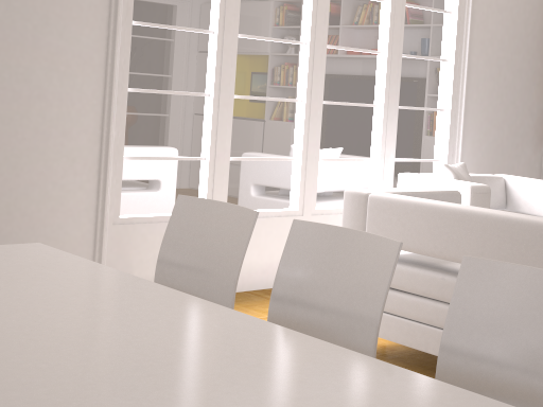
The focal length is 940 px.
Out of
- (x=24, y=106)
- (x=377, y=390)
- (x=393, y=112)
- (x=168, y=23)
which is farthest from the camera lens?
(x=393, y=112)

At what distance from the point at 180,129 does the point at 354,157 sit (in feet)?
5.20

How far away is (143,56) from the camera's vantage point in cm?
570

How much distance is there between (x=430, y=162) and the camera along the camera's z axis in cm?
755

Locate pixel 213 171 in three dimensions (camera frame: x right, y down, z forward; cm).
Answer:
(-37, -21, 610)

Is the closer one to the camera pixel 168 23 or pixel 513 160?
pixel 168 23

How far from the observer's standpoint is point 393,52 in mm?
7042

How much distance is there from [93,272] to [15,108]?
7.81 ft

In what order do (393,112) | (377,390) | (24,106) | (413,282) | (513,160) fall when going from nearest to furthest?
(377,390) → (413,282) → (24,106) → (393,112) → (513,160)

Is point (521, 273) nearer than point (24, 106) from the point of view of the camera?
Yes

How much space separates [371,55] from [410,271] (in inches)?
106

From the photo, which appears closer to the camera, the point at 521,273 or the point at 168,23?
the point at 521,273

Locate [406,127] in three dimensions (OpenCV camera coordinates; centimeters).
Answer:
(106, -59, 731)

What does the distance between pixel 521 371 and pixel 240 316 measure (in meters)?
0.75

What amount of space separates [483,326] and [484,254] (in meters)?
1.91

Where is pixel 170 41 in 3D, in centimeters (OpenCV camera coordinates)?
(-63, -100, 581)

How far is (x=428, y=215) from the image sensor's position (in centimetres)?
458

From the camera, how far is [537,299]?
94.6 inches

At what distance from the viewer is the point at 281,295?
305cm

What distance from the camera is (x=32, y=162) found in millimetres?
5281

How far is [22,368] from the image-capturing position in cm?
203

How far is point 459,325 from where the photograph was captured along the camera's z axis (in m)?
2.52

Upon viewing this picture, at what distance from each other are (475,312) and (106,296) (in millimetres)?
1038
